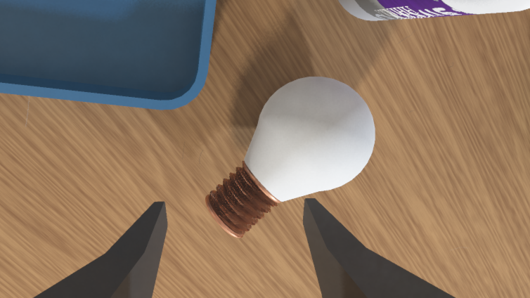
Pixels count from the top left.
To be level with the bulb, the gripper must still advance 2.4cm.
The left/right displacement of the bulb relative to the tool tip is 2.4cm to the right.
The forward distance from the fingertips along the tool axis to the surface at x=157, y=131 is 6.2cm.
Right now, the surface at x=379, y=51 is 11.6cm from the gripper tips.
